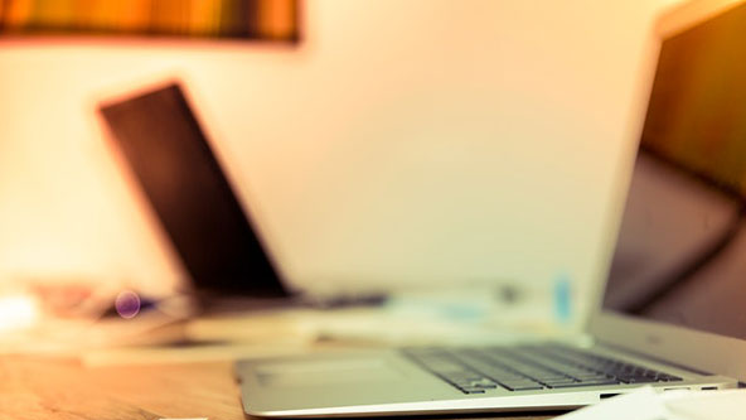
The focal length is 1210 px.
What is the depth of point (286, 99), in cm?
106.6
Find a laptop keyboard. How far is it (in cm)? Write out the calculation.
Position in the image: (528, 368)
Opposite edges: (402, 351), (679, 379)
Span in pixels = √((679 − 402)² + (379 − 351)²) = 278 px
True span ≈ 14.5 cm
Depth = focal length × true span ÷ span in pixels = 1210 × 14.5 ÷ 278 = 63.1 cm
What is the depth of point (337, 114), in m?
1.079
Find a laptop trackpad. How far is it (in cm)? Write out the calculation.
Position in the image: (328, 372)
Opposite edges: (257, 375), (400, 370)
Span in pixels = √((400 − 257)² + (375 − 370)²) = 143 px
True span ≈ 7.8 cm
Depth = focal length × true span ÷ span in pixels = 1210 × 7.8 ÷ 143 = 66.0 cm
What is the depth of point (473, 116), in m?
1.105
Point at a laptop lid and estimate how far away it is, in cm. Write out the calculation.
Position in the image: (192, 194)
Opposite edges: (131, 96), (252, 295)
Span in pixels = √((252 − 131)² + (295 − 96)²) = 233 px
True span ≈ 18.8 cm
Depth = focal length × true span ÷ span in pixels = 1210 × 18.8 ÷ 233 = 97.6 cm
